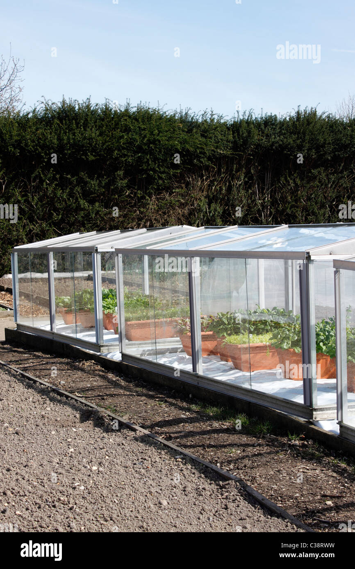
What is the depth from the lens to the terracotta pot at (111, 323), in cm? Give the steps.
Opposite edges: (114, 313), (114, 334)
Real span parallel to the image plane ~ 36.5 cm
Span in the image = 334 - 313 = 21 px
Focal length ~ 530 px
Depth = focal length * real span / span in the image = 530 * 36.5 / 21 = 921.2 cm
